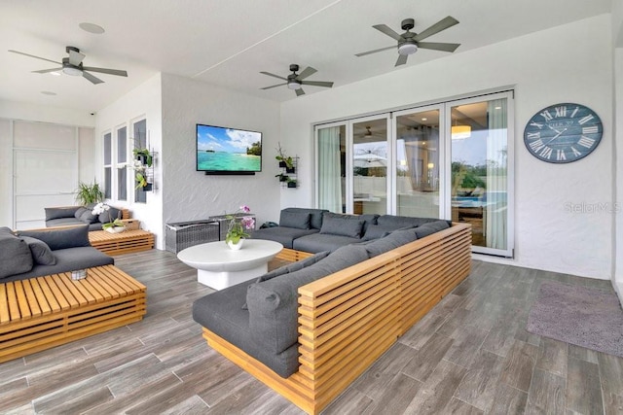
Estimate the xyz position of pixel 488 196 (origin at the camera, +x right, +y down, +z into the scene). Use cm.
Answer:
(273, -17, 477)

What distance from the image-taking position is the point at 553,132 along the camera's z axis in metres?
4.05

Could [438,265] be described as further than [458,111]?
No

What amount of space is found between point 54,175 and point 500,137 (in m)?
10.2

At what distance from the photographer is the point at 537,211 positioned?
4223 mm

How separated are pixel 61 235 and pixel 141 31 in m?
2.77

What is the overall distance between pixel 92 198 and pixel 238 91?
488cm

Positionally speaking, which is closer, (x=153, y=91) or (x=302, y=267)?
(x=302, y=267)

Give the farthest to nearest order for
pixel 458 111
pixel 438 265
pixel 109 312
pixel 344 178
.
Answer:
1. pixel 344 178
2. pixel 458 111
3. pixel 438 265
4. pixel 109 312

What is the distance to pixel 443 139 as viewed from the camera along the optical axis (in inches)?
201

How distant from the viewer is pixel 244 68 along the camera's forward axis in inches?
210

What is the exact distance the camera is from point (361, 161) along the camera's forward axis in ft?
20.7

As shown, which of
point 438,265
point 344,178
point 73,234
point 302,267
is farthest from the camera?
point 344,178

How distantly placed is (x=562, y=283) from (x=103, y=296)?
489 centimetres

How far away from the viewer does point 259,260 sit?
11.1 ft

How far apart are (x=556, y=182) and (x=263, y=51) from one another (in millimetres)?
4474

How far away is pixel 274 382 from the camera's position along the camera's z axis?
6.11 ft

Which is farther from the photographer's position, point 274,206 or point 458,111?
point 274,206

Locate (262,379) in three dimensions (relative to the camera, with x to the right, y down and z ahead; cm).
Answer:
(-31, 108, 194)

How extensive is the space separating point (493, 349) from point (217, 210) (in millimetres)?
5278

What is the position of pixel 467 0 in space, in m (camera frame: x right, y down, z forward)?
(1.71, -2.27, 3.38)

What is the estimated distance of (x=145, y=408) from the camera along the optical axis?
1.70 metres

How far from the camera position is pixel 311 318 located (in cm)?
158
